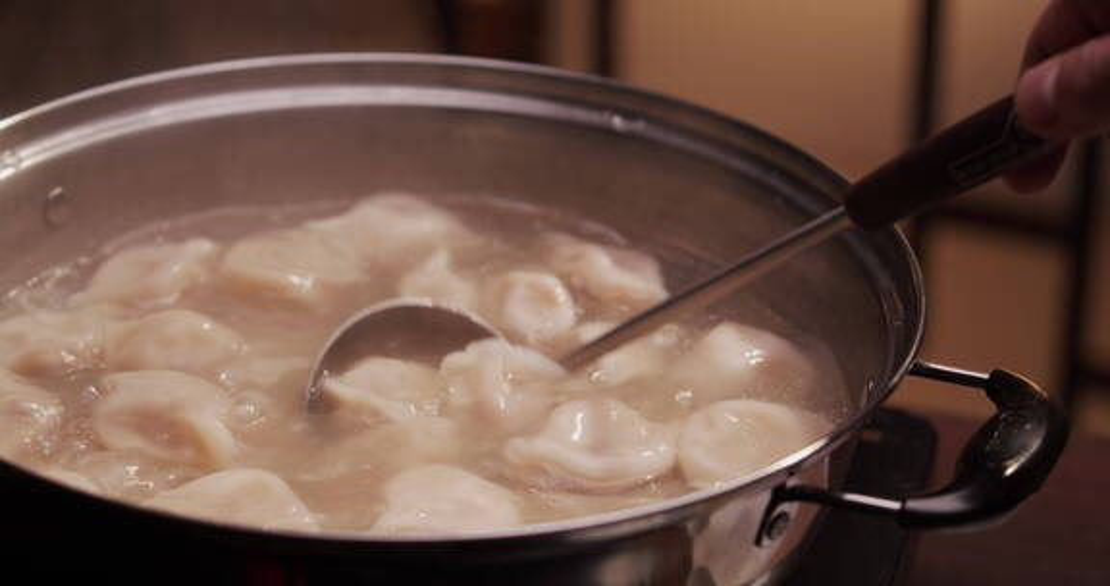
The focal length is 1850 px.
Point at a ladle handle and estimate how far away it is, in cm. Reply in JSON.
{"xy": [945, 166], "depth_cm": 58.3}
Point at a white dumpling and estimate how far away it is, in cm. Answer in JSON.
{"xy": [594, 448], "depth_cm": 63.4}
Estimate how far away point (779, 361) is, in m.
0.700
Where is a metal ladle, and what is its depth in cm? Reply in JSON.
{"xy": [862, 207], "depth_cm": 61.0}
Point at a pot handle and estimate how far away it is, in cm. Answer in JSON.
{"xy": [981, 459], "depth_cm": 52.9}
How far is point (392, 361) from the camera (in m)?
0.681
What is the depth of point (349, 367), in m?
0.682
